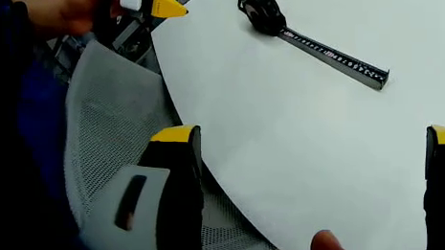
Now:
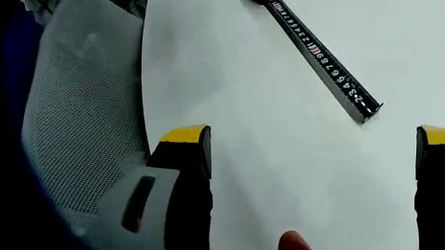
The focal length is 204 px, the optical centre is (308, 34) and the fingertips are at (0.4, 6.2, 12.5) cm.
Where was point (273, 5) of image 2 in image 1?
[284, 34]
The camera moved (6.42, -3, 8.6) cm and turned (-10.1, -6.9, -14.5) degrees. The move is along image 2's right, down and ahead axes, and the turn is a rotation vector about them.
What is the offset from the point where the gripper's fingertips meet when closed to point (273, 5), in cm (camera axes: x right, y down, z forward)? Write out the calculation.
Same point in image 1: (284, 34)
Lens distortion: small
With the camera's turn undone = (284, 34) rotated by (10.1, 6.9, 14.5) degrees = (314, -5)
Disparity in x = 314 - 273 = 41 px
Pixels from centre = 314 - 308 = 6 px
Depth = (focal length * move right - pixels from centre * move ahead) / disparity = (204 * 6.42 - 6 * 8.6) / 41 = (1309.68 - 51.6) / 41 = 1258.08 / 41 = 30.7 cm
Right of the camera = (x - centre x) * depth / focal length = (273 - 308) * 30.7 / 204 = -5.3 cm
Down from the camera = (y - centre y) * depth / focal length = (5 - 34) * 30.7 / 204 = -4.4 cm
Offset = (right, down, depth) - fingertips = (-5.3, -4.4, 30.7) - (0.4, 6.2, 12.5) = (-5.7, -10.6, 18.2) cm
Between the fingers? no
